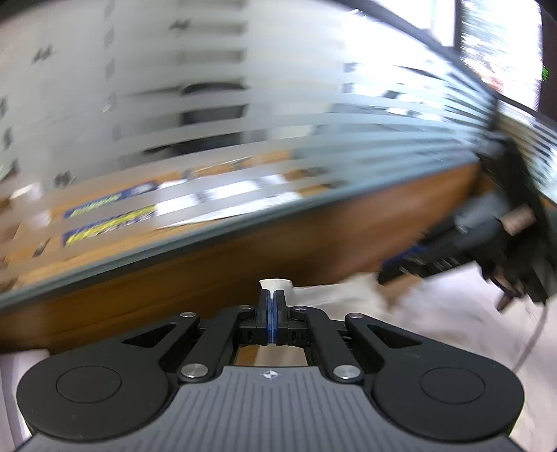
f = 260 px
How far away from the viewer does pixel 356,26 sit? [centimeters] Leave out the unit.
23.2

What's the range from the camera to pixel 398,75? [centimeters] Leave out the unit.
29.8

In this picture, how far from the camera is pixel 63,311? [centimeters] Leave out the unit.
18.6

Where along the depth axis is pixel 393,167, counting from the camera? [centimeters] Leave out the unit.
37.3

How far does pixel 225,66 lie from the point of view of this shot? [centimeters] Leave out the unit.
19.7

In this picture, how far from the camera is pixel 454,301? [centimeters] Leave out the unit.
31.9

